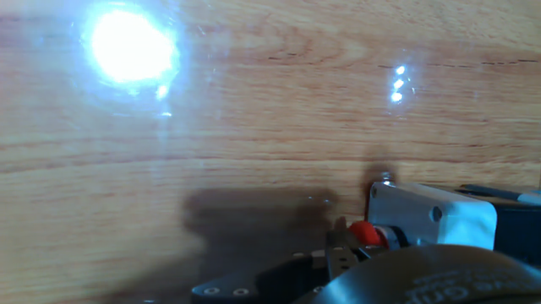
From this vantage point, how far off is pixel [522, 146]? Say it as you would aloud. Twenty-nine centimetres
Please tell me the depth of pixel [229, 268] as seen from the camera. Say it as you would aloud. Twenty-four centimetres
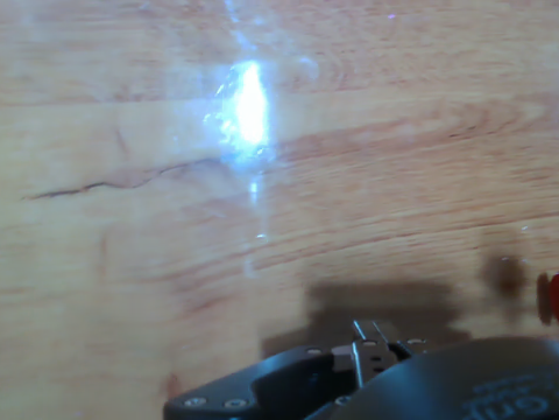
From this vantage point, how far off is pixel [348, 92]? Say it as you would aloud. Thirty-five centimetres
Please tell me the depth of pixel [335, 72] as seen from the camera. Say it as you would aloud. Thirty-five centimetres
